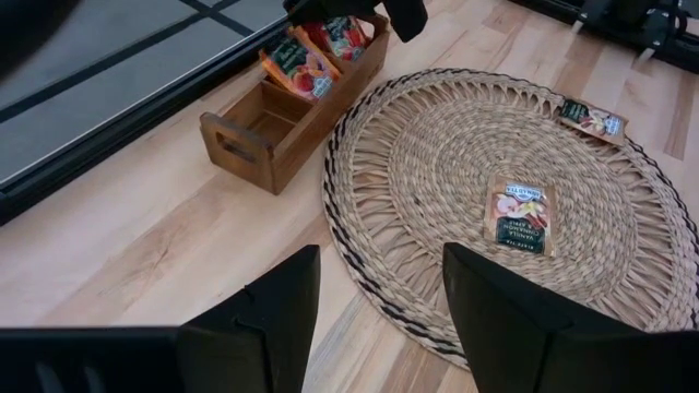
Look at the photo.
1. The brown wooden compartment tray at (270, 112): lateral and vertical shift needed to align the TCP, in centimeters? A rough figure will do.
To line the gripper up with the brown wooden compartment tray, it should move 10 cm to the left and 1 cm up.
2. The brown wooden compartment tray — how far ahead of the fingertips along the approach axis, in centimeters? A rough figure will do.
Only counting the approach direction, the brown wooden compartment tray is forward of the fingertip plane by 28 cm.
